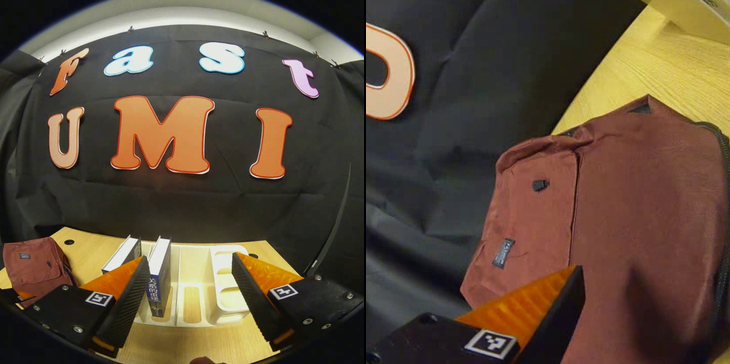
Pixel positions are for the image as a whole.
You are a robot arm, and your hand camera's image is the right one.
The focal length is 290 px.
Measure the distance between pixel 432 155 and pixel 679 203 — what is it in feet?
2.499

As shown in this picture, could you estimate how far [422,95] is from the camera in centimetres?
63.6

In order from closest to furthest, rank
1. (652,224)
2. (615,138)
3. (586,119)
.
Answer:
(652,224) → (615,138) → (586,119)

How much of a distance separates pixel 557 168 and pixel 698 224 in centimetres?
22.3

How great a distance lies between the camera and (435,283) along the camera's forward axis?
2.278 feet

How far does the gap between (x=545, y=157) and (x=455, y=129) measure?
44.3 centimetres

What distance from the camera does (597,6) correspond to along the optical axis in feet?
1.744

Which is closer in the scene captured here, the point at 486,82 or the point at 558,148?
the point at 558,148

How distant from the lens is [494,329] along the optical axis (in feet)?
0.305

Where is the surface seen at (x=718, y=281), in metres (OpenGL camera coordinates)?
(0.083, -0.062, -0.119)

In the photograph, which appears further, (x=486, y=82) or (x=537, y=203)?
(x=486, y=82)

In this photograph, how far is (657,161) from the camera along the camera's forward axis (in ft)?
0.631

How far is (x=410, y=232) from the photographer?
2.531 feet

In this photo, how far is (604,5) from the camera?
53.1 centimetres

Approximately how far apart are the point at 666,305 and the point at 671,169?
4.02 inches

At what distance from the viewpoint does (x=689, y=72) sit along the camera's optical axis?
288mm

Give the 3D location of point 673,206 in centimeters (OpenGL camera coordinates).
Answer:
(7.8, -1.9, -16.5)
